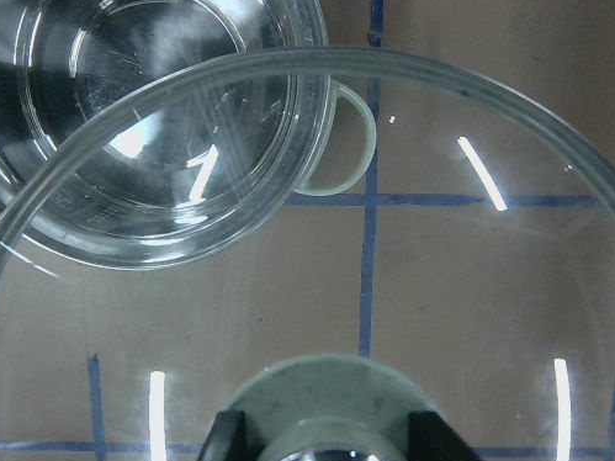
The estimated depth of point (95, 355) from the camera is 20.1 in.
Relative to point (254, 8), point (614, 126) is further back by 2.9 in.
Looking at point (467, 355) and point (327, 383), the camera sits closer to point (327, 383).
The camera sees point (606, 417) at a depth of 21.2 in.
